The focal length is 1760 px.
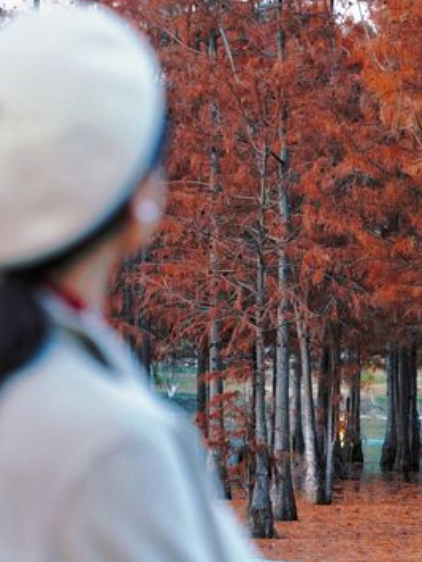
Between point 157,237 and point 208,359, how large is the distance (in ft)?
15.4

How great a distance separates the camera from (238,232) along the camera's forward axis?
92.0ft

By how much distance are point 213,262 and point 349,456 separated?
25558 mm

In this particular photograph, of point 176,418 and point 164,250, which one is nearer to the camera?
point 176,418

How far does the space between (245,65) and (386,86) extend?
218cm

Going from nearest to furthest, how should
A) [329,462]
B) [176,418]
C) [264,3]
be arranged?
1. [176,418]
2. [264,3]
3. [329,462]

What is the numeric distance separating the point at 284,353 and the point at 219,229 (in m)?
2.13

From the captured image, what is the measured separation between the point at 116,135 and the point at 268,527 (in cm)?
2302

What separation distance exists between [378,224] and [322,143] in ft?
15.9

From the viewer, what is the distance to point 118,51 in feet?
6.68

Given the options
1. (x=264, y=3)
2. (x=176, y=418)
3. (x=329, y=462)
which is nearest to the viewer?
(x=176, y=418)

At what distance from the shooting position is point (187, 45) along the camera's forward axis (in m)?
26.7

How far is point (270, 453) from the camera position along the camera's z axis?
978 inches

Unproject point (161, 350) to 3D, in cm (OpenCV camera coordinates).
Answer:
(-80, 111, 2829)

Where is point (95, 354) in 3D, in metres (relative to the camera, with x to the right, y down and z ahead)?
(-0.12, 0.08, 1.90)

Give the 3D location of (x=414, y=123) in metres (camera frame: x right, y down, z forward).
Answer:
(2.90, -2.25, 24.96)

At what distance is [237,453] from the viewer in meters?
25.3

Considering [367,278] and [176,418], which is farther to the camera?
[367,278]

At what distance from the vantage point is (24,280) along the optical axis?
196cm

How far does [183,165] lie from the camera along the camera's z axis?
107ft

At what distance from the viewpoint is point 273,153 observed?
25741 mm

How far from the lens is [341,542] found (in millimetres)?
24174
